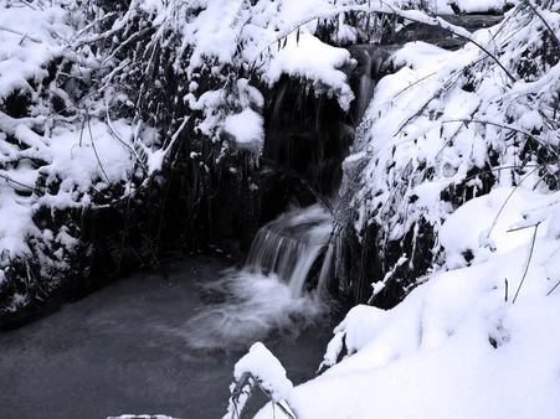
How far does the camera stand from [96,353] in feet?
14.0

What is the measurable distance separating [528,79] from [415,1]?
2.84 meters

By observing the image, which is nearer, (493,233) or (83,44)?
(493,233)

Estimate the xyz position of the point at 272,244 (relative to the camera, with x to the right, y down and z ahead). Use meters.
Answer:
(-0.08, 0.37, 5.33)

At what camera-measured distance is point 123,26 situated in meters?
5.69

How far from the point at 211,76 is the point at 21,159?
1970 mm

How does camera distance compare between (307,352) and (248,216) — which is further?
(248,216)

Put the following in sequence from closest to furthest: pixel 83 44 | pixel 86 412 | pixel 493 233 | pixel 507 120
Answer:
1. pixel 493 233
2. pixel 507 120
3. pixel 86 412
4. pixel 83 44

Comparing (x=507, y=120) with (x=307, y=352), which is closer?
(x=507, y=120)

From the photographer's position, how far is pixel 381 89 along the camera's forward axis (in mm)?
4156

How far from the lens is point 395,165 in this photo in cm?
344

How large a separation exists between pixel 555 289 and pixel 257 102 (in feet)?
13.6

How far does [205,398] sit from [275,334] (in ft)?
3.15

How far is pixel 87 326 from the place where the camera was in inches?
182

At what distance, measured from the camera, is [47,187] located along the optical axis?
4.86 meters

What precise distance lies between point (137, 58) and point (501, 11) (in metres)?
4.17

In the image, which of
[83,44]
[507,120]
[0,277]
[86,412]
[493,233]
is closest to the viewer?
[493,233]

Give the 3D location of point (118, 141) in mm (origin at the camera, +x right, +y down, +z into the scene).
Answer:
(-1634, -687, 5226)

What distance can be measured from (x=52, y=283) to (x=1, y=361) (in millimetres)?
864

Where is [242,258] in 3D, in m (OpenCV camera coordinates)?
(-0.41, 0.54, 5.59)

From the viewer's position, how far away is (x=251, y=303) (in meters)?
4.96

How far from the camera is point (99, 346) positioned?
172 inches

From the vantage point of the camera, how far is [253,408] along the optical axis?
141 inches
